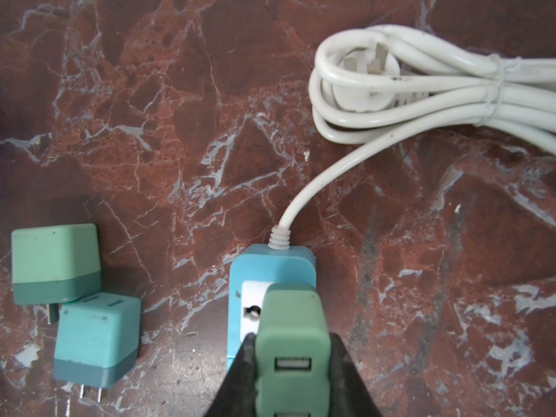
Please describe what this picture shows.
A dark gripper holds a green block-shaped adapter over a blue power strip with a coiled white cord, with two more adapters to the left on a reddish-brown marbled surface.

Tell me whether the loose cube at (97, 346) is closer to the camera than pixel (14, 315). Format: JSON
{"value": true}

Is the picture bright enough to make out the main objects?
Yes, it's bright enough

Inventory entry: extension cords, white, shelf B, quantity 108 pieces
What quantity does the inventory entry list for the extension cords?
108 pieces

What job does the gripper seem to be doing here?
It seems to be plugging a green adapter into a blue power strip, or pulling it out.

